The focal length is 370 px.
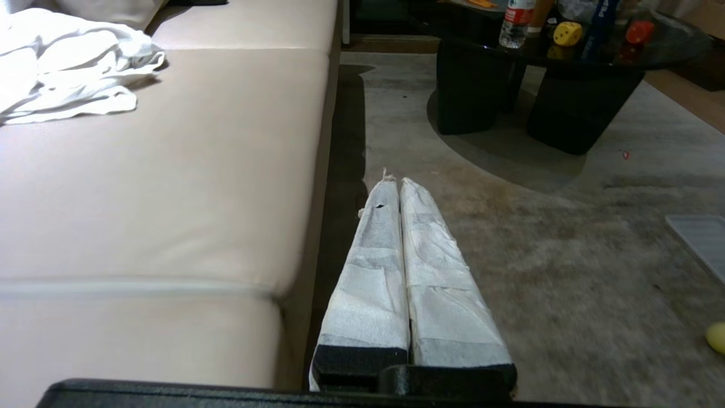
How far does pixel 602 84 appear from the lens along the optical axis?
1189 millimetres

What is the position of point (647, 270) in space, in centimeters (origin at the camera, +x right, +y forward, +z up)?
(76.4, 97.3, -16.5)

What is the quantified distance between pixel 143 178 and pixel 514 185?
3.594 feet

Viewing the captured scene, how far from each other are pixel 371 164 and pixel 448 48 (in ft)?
1.52

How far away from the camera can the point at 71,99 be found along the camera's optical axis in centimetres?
64.2

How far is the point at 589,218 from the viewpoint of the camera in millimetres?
1119

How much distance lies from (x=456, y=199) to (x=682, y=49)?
723mm

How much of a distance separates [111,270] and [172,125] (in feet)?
0.99

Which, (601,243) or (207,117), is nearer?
(207,117)

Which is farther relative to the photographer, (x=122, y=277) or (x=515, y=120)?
(x=515, y=120)

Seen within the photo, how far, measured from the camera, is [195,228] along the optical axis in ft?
1.46

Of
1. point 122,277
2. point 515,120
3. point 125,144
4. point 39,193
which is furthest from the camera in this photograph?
point 515,120

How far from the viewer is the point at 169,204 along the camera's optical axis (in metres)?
0.47

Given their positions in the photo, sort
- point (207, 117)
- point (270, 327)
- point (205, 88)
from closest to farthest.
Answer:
1. point (270, 327)
2. point (207, 117)
3. point (205, 88)

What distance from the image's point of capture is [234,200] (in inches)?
19.01

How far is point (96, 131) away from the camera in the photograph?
0.59m

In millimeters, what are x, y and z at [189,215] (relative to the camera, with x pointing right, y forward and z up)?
(-218, 460, -7)

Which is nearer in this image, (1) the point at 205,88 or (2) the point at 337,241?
(1) the point at 205,88

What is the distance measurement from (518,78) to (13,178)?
5.303 ft

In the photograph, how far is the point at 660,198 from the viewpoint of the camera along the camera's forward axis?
1.20 meters

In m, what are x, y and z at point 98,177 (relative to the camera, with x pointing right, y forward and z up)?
(-0.369, 0.507, 0.044)

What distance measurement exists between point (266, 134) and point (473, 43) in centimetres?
68.1

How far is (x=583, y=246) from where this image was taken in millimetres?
1033
